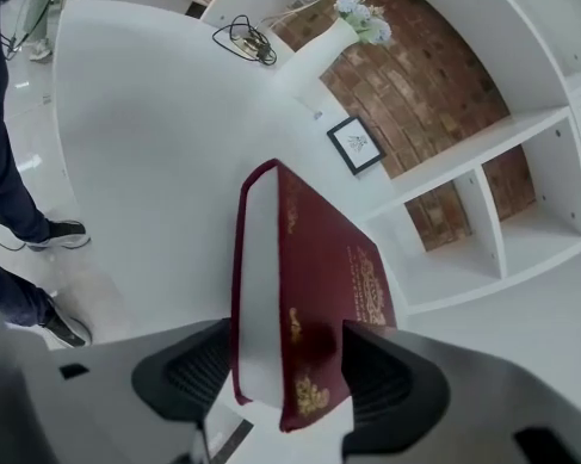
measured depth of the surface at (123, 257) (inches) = 4.5
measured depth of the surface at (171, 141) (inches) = 6.9
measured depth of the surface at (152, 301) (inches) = 4.7
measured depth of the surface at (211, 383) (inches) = 2.6
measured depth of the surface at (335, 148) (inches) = 19.7
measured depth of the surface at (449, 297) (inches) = 12.9
